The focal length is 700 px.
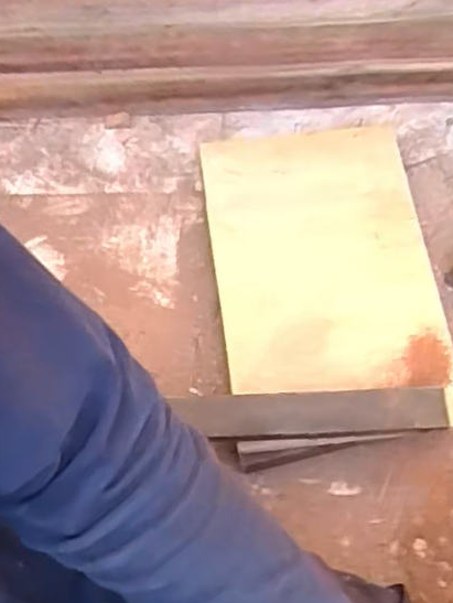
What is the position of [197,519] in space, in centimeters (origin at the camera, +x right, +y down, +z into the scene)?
(-1.3, 10.0, 31.5)

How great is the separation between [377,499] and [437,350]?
18.0 centimetres

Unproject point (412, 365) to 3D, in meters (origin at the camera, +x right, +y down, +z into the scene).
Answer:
(0.207, 0.071, 0.781)

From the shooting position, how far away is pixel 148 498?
314 millimetres

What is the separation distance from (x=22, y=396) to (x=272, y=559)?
147mm

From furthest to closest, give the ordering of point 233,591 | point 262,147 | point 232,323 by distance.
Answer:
point 262,147 → point 232,323 → point 233,591

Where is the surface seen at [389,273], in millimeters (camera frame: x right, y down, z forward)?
(193, -32, 838)

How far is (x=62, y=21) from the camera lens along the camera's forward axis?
2.863ft

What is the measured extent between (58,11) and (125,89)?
0.482ft

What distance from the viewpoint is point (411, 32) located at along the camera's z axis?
885 millimetres

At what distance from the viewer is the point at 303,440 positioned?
2.422ft

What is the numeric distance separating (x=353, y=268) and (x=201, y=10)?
36.5cm

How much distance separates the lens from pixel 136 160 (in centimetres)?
98.4

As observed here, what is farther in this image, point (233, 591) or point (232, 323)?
point (232, 323)

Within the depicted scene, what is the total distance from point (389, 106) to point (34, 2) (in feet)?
1.587

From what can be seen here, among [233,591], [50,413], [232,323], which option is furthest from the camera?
[232,323]

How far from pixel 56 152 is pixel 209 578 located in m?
0.771

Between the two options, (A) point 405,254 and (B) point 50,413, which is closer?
(B) point 50,413

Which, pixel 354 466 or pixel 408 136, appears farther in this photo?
pixel 408 136

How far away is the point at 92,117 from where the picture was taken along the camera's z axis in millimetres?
998

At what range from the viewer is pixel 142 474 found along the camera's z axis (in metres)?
0.314

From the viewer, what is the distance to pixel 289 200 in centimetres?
86.8

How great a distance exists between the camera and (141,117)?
3.260 feet
